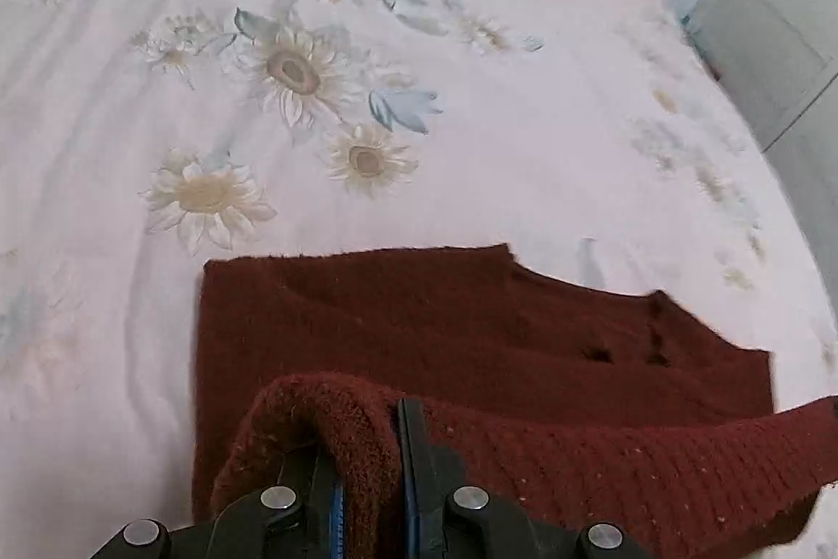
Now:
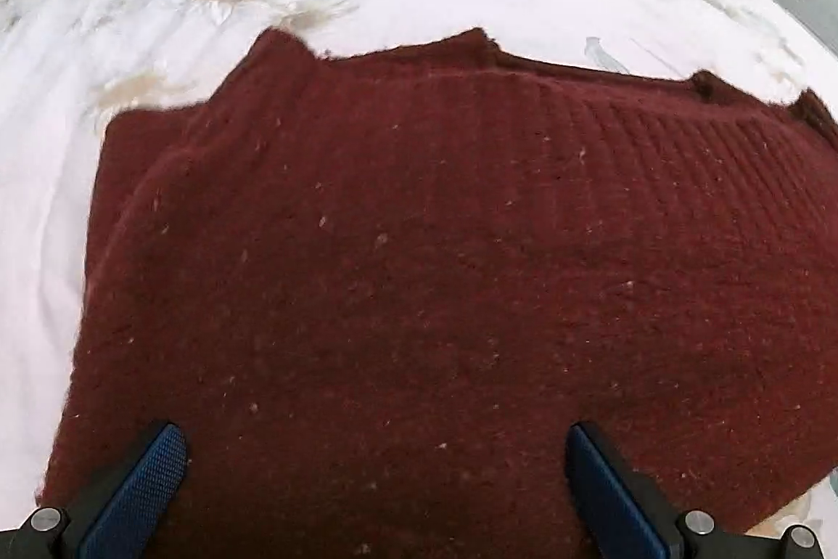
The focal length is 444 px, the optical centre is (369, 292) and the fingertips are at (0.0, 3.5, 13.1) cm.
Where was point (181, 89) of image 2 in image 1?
[261, 217]
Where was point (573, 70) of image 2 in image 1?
[559, 285]
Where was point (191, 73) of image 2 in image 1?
[268, 195]
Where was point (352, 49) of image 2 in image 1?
[407, 233]
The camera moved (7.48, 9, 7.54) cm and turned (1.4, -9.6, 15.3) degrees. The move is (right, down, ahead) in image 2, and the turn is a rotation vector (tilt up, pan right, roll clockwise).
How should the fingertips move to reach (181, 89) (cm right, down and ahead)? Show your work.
In image 1: (261, 217)
Lens distortion: too large to triangulate
Depth by eye: about 22.7 cm
Right of the camera: about -11.2 cm
Down from the camera: about -12.0 cm
Offset = (right, down, depth) - fingertips = (-11.2, -12.0, 22.7) - (0.0, 3.5, 13.1) = (-11.2, -15.5, 9.6) cm
Would the fingertips close on that exact spot? no
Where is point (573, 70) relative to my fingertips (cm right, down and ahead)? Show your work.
In image 1: (559, 285)
Lens distortion: too large to triangulate
Depth by eye: about 22.4 cm
Right of the camera: about 12.3 cm
Down from the camera: about -13.4 cm
Offset = (right, down, depth) - fingertips = (12.3, -13.4, 22.4) - (0.0, 3.5, 13.1) = (12.3, -16.9, 9.3) cm
Would the fingertips close on that exact spot? no
